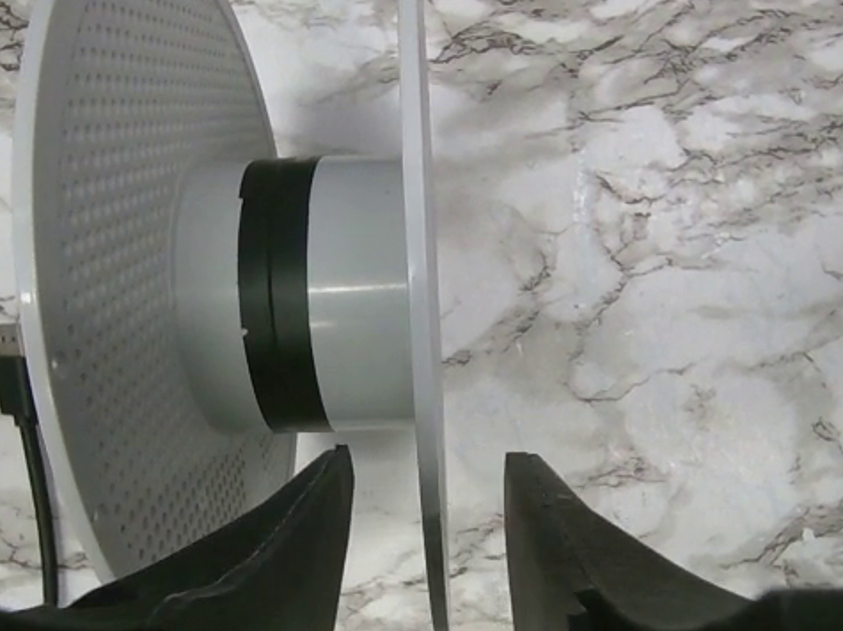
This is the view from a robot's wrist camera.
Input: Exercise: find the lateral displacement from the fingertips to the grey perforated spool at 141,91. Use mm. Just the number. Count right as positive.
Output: -62
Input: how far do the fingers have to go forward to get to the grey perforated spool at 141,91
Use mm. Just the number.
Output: 61
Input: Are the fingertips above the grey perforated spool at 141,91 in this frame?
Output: no
